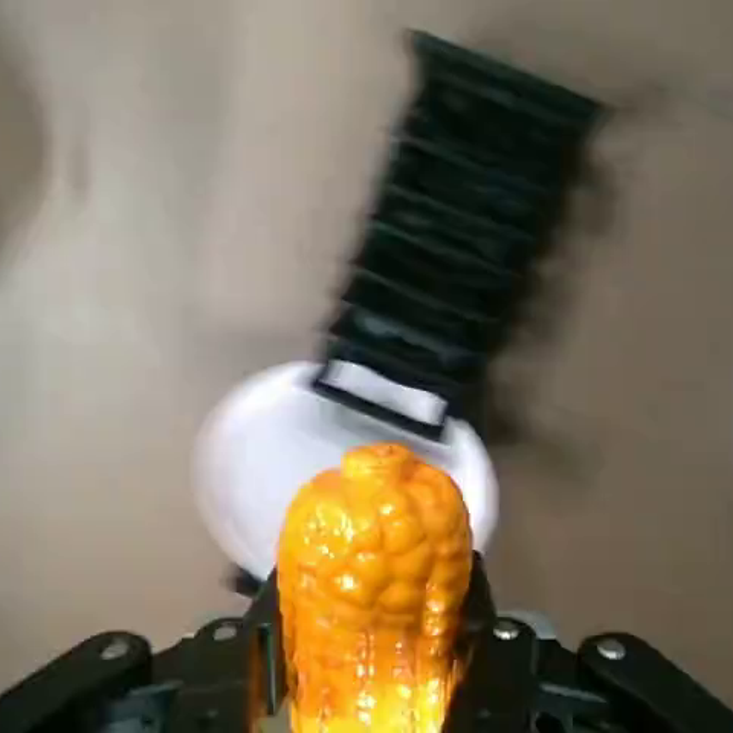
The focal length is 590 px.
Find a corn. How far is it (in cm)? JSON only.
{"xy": [374, 545], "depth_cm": 11.2}
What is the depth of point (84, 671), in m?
0.095
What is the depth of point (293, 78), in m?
0.409
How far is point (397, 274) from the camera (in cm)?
40.1
